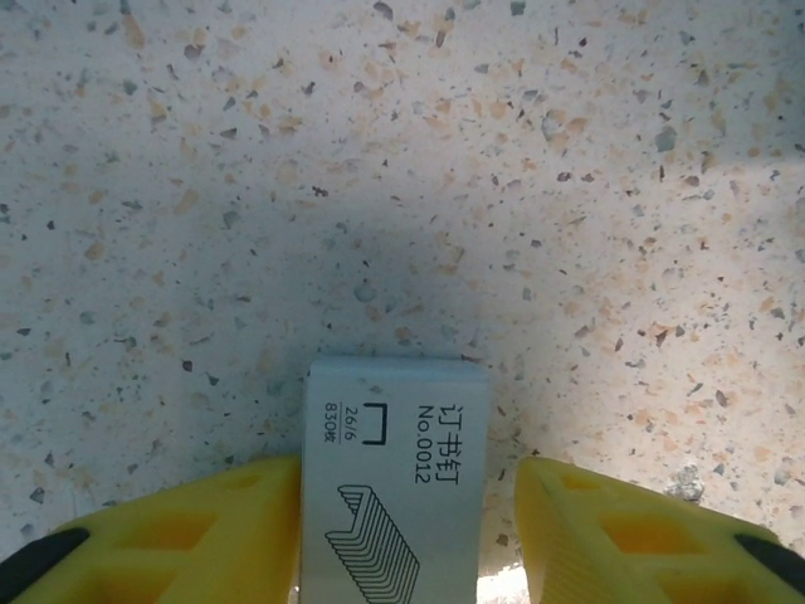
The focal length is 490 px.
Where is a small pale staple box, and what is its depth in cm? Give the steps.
Pixel: (394, 491)
Endpoints: (303, 479), (482, 483)
Size in pixels = sqrt((482 - 303)^2 + (483 - 479)^2) = 179 px
Real size: about 3.0 cm
Distance = focal length * real size / size in pixels = 490 * 3.0 / 179 = 8.2 cm
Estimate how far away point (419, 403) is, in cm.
8.1
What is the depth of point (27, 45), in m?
0.086
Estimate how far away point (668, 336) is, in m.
0.099
